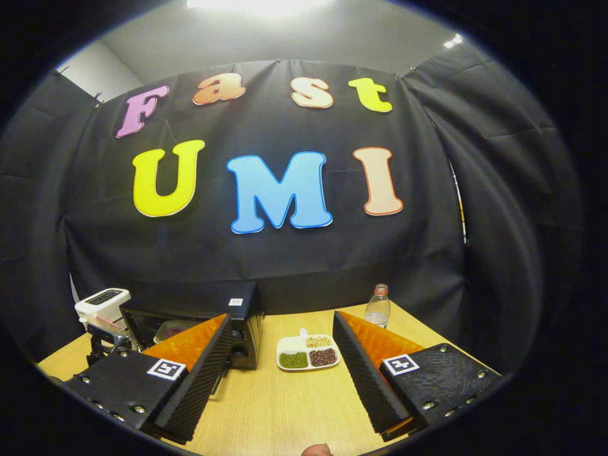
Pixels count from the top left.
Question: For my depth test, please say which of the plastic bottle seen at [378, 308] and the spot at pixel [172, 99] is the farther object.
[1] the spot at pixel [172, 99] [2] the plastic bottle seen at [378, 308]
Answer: [1] the spot at pixel [172, 99]

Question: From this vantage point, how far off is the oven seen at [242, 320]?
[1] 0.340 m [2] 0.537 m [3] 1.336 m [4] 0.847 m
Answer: [1] 0.340 m

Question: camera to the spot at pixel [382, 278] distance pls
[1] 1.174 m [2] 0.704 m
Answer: [2] 0.704 m

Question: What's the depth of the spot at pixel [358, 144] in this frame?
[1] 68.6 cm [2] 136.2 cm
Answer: [1] 68.6 cm

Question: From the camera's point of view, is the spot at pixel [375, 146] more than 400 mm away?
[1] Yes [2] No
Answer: [1] Yes

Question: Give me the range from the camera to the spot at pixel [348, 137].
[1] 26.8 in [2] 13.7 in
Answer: [1] 26.8 in

